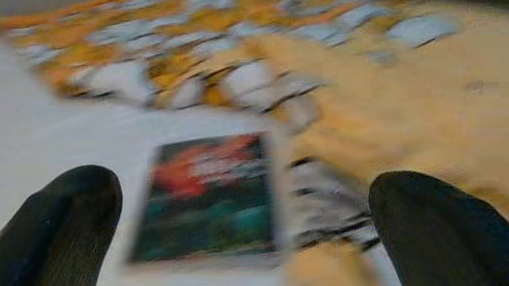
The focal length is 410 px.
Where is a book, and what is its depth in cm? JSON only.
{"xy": [209, 201], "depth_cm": 41.7}
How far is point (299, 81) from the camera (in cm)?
48.5
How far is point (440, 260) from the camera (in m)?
0.074
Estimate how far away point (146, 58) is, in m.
0.787
